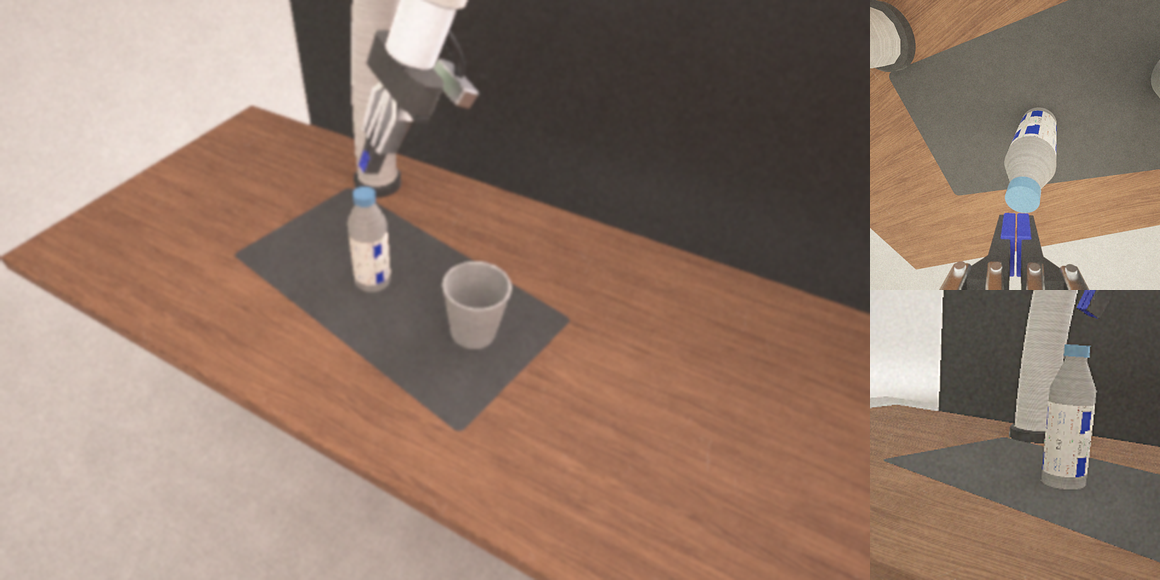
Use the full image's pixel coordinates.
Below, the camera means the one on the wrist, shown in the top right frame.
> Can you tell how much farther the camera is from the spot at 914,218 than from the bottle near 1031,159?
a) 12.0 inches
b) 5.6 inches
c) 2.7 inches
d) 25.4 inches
a) 12.0 inches
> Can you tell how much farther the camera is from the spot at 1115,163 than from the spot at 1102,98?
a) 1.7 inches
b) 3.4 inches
a) 1.7 inches
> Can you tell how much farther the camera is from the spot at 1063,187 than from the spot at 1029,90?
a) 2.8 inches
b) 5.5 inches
a) 2.8 inches
